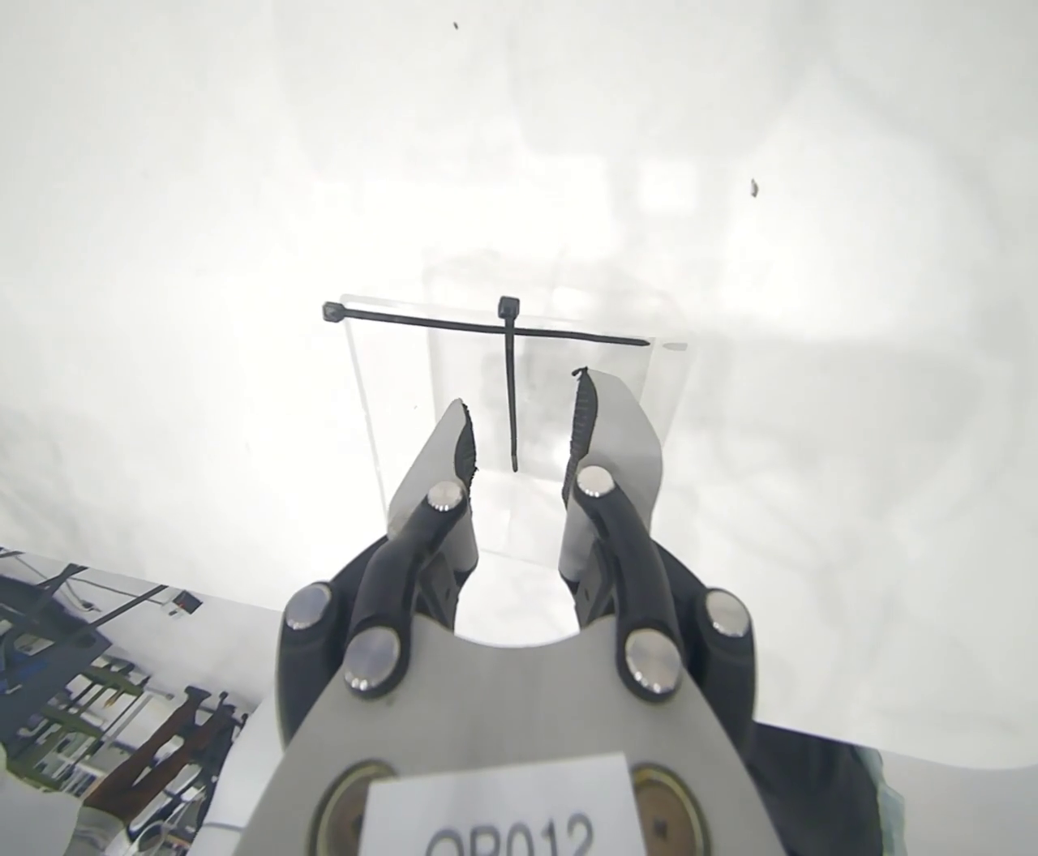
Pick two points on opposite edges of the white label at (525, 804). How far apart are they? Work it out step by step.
Real size ≈ 3.5 cm
Edges: (366, 804), (634, 804)
Size in the image = 634 − 366 = 268 px
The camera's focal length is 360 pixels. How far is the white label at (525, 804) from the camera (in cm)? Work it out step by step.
Depth = focal length × real size / size in the image = 360 × 3.5 / 268 = 4.7 cm
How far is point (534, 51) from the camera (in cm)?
9.1
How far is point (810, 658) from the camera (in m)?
0.182
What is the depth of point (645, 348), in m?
0.124
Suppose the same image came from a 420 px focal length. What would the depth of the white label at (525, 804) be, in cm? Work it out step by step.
Depth = focal length × real size / size in the image = 420 × 3.5 / 268 = 5.5 cm
